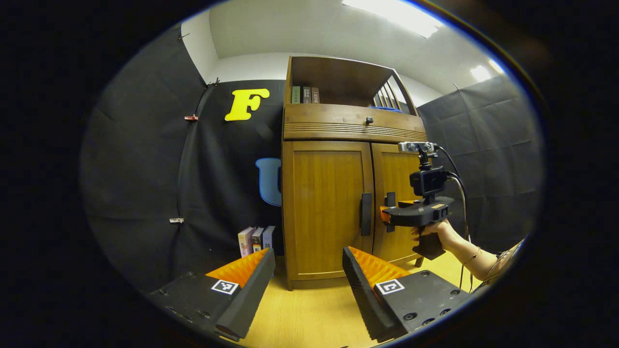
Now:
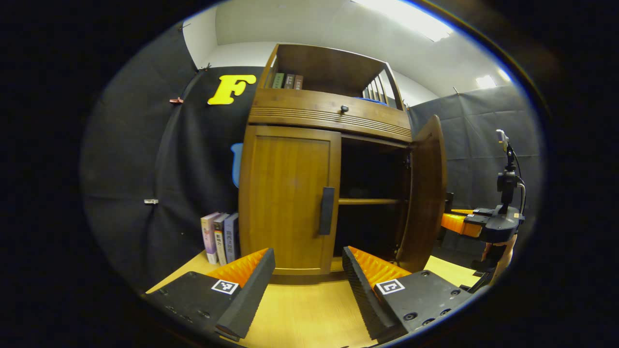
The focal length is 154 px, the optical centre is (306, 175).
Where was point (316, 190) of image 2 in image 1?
[354, 197]
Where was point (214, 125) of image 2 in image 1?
[234, 142]
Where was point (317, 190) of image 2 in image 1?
[355, 197]
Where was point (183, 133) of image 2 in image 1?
[203, 150]
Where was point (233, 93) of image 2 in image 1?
[249, 108]
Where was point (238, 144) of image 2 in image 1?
[263, 159]
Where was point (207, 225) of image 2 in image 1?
[245, 240]
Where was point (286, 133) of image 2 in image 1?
[321, 147]
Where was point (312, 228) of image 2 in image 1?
[353, 233]
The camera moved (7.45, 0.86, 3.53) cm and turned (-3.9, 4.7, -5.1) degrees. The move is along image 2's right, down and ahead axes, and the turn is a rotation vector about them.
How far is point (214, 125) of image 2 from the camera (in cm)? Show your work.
Same point in image 1: (234, 142)
Lens distortion: too large to triangulate
Depth ≈ 76.3 cm
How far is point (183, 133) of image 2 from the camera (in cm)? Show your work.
Same point in image 1: (203, 150)
Lens distortion: too large to triangulate
Depth ≈ 68.5 cm
